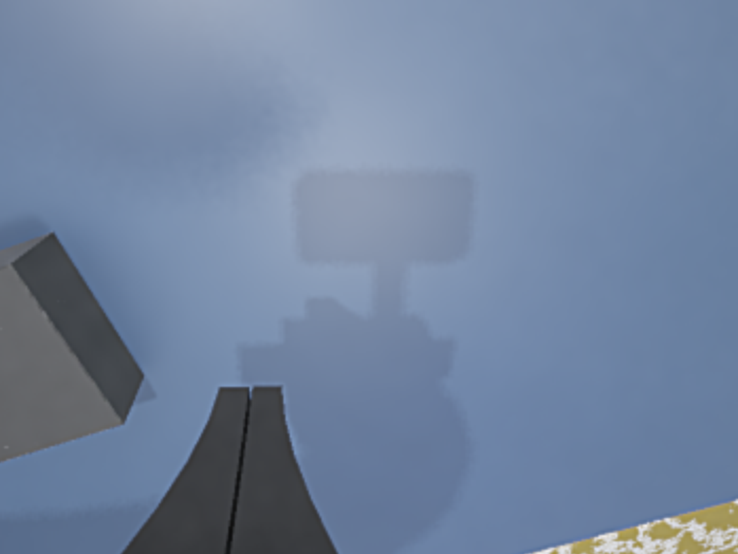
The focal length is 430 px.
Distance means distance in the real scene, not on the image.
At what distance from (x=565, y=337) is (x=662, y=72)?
0.480 ft

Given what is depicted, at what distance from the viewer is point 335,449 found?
292 millimetres

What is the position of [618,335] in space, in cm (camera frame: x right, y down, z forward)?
(14.8, 3.6, 29.1)

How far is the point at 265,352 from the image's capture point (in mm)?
247

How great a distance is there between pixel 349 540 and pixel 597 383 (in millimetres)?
213

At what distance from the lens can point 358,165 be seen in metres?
0.210

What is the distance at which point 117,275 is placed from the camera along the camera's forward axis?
0.684 feet

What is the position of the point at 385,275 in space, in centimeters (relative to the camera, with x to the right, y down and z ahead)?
(0.7, 0.0, 24.1)

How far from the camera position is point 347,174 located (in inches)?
8.31

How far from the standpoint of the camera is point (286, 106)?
19.1 cm

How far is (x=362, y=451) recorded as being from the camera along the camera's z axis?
0.976ft

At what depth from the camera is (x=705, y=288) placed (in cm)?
28.7

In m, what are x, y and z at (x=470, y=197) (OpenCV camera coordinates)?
(0.049, -0.040, 0.230)

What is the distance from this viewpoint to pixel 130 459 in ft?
0.865
